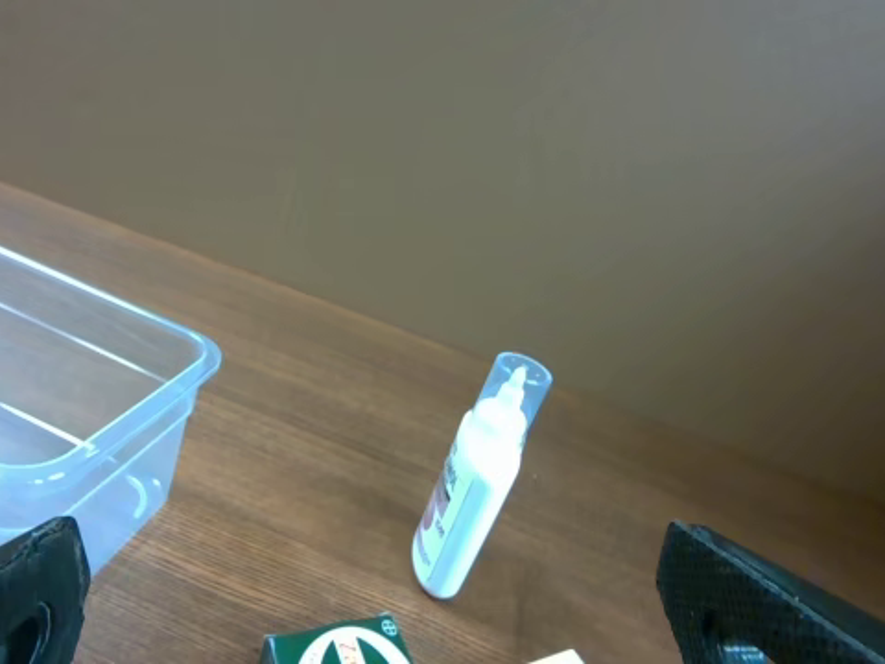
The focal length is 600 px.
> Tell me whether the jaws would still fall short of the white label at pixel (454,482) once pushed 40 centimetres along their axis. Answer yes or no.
no
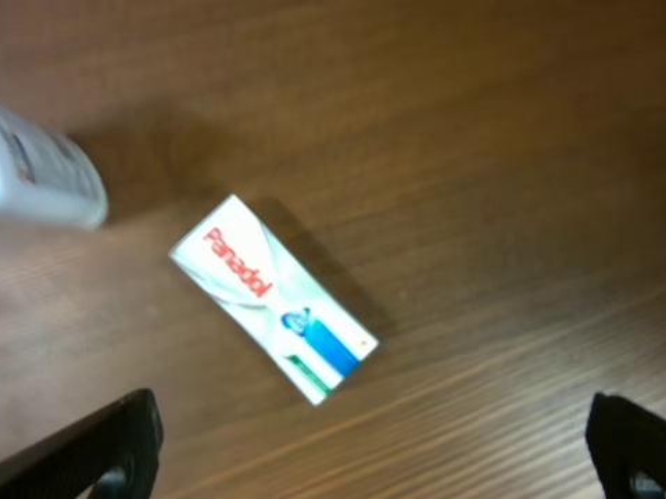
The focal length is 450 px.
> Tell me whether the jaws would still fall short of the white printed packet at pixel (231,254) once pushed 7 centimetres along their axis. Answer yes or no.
yes
